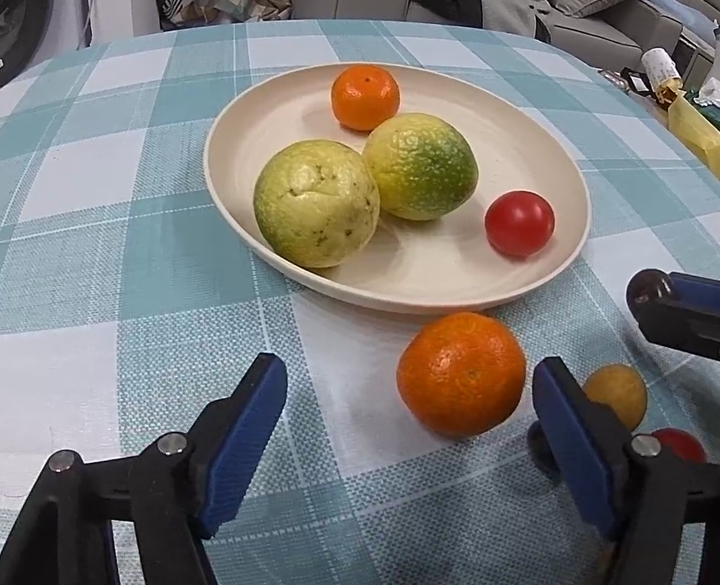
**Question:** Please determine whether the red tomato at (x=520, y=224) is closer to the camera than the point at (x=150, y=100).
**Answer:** Yes

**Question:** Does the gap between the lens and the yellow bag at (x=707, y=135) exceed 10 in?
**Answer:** Yes

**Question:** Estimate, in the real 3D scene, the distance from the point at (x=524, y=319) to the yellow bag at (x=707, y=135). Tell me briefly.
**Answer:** Just about 22.9 in.

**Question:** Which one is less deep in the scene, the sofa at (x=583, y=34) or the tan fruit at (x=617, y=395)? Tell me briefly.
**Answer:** The tan fruit is closer to the camera.

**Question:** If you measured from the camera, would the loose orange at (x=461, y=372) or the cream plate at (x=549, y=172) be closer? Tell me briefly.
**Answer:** The loose orange, by the look of it.

